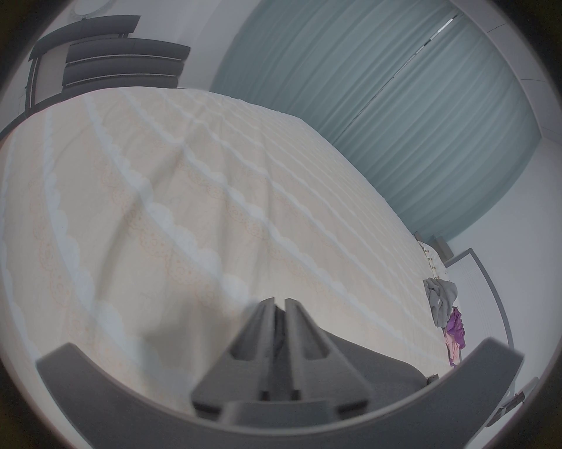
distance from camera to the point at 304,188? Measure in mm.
approximately 271mm
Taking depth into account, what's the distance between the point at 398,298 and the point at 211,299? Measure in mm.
approximately 358mm
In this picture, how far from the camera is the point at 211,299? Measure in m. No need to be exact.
approximately 0.09m
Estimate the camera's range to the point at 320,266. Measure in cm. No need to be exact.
approximately 18cm
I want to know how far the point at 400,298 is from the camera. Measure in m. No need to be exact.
approximately 0.26m
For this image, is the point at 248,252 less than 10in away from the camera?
yep
